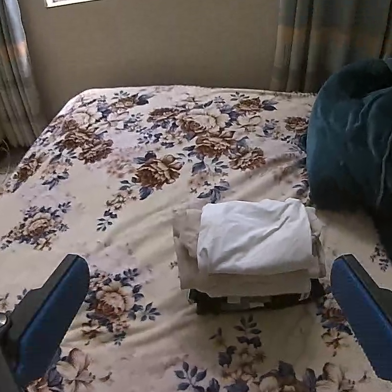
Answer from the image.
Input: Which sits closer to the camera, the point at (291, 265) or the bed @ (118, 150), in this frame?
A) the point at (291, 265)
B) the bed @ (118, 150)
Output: A
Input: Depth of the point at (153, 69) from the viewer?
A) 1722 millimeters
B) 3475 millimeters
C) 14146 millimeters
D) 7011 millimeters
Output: A
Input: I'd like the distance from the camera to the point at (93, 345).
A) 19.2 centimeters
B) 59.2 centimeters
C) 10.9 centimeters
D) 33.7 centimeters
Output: B
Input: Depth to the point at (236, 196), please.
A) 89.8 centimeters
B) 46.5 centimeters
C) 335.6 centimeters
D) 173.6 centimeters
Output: A
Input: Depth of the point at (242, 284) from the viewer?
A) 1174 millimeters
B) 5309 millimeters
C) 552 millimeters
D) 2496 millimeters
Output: C
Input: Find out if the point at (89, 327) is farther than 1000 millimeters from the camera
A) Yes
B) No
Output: B
